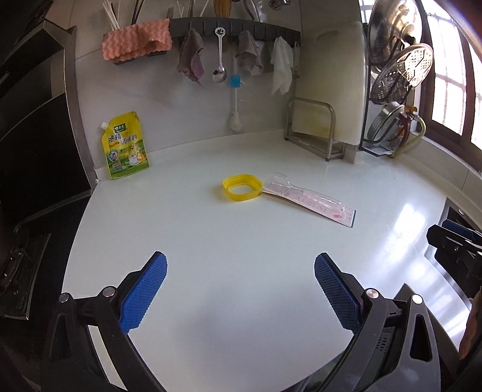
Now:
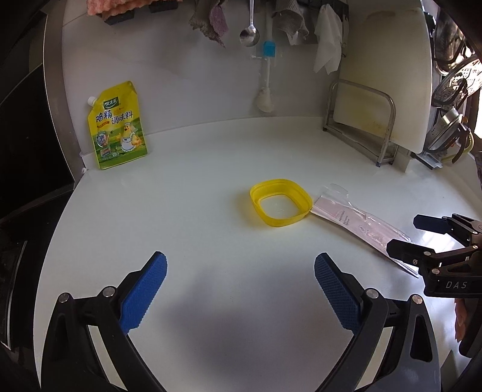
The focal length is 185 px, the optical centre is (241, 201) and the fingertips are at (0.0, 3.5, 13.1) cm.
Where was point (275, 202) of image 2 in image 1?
[239, 188]
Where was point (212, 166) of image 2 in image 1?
[197, 172]
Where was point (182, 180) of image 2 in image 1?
[177, 182]
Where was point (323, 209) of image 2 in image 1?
[271, 189]
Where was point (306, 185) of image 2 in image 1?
[260, 176]
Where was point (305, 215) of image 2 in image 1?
[259, 193]
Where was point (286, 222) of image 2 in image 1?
[245, 197]
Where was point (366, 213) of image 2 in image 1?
[304, 189]
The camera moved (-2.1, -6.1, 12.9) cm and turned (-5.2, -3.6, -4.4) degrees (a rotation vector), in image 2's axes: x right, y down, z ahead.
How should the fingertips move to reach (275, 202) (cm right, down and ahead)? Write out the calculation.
Match in image 1: (239, 188)
Lens distortion: small
Without the rotation = (239, 188) rotated by (5.2, 3.6, 4.4) degrees = (252, 171)
Shift in y = 171 - 202 = -31 px
Pixels from centre = 171 - 201 = -30 px
Depth = (focal length * move down - pixels from centre * move ahead) / shift = (185 * (-6.1) - (-30) * 12.9) / (-31) = (-1128.5 - (-387)) / (-31) = -741.5 / (-31) = 23.9 cm
Right of the camera = (x - centre x) * depth / focal length = (275 - 241) * 23.9 / 185 = 4.4 cm
Down from the camera = (y - centre y) * depth / focal length = (202 - 201) * 23.9 / 185 = 0.1 cm
Offset = (right, down, depth) - fingertips = (4.4, 0.1, 23.9) - (0.0, 3.5, 13.1) = (4.4, -3.4, 10.8) cm
If I closed now, would that point be between the fingertips? no
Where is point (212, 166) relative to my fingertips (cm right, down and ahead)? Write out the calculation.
Match in image 1: (197, 172)
Lens distortion: too large to triangulate
Depth ≈ 31.6 cm
Right of the camera ≈ -5.1 cm
Down from the camera ≈ -6.1 cm
Offset = (right, down, depth) - fingertips = (-5.1, -6.1, 31.6) - (0.0, 3.5, 13.1) = (-5.1, -9.6, 18.5) cm
If I closed now, would that point be between the fingertips? no
